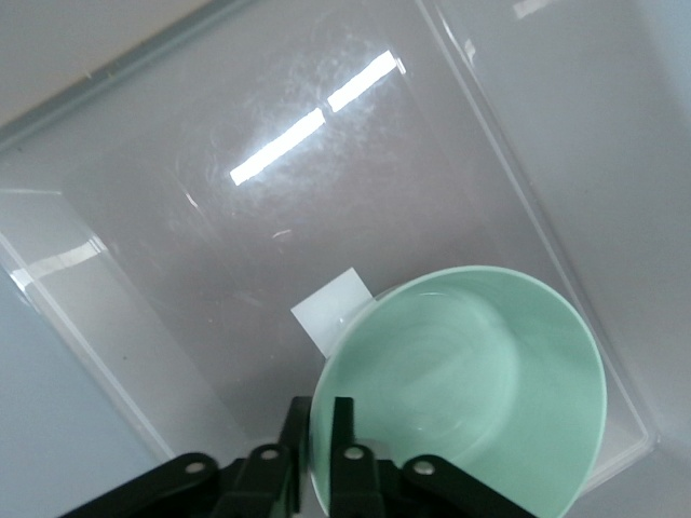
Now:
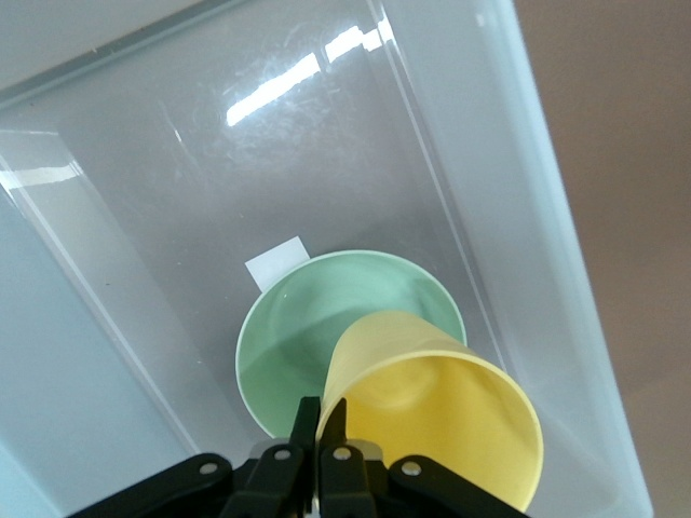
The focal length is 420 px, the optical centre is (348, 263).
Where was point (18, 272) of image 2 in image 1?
[18, 355]
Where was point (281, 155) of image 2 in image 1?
[321, 172]
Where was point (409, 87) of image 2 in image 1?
[468, 69]
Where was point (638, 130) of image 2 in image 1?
out of view
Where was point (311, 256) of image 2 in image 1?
[371, 291]
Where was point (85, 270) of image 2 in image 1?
[98, 343]
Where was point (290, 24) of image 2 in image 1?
[317, 13]
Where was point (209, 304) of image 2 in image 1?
[252, 368]
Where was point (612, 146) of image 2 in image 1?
out of view
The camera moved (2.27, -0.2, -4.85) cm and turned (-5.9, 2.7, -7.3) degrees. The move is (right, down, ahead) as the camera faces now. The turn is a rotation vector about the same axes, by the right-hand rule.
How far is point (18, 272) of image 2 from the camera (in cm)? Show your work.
In image 1: (18, 355)
Lens distortion: small
Without the rotation = (18, 355) rotated by (5.9, -2.7, 7.3) degrees = (-18, 269)
Parallax in x = -18 - 18 = -36 px
Pixels from centre = -18 - 348 = -366 px
Depth = (focal length * move right - pixels from centre * move ahead) / parallax = (420 * 2.27 - (-366) * (-4.85)) / (-36) = (953.4 - 1775.1) / (-36) = -821.7 / (-36) = 22.8 cm
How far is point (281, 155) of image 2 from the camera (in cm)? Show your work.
In image 1: (321, 172)
Lens distortion: small
Without the rotation = (321, 172) rotated by (5.9, -2.7, 7.3) degrees = (315, 121)
Parallax in x = 315 - 281 = 34 px
Pixels from centre = 315 - 348 = -33 px
Depth = (focal length * move right - pixels from centre * move ahead) / parallax = (420 * 2.27 - (-33) * (-4.85)) / 34 = (953.4 - 160.05) / 34 = 793.35 / 34 = 23.3 cm
